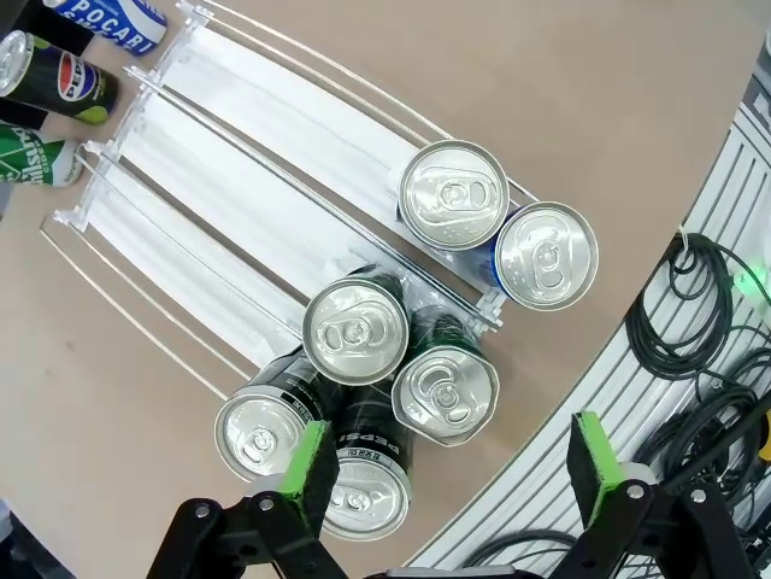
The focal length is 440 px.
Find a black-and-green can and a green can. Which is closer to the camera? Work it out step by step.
Black-and-green can: at (448, 385), depth ≈ 20.4 cm
Green can: at (33, 157), depth ≈ 27.9 cm
Compare the depths: 20.4 < 27.9
Closer to the camera: black-and-green can
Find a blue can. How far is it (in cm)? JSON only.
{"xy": [129, 23], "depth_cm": 28.0}
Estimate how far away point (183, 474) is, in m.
0.38
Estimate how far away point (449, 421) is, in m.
0.21
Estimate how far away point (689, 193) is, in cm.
31.6
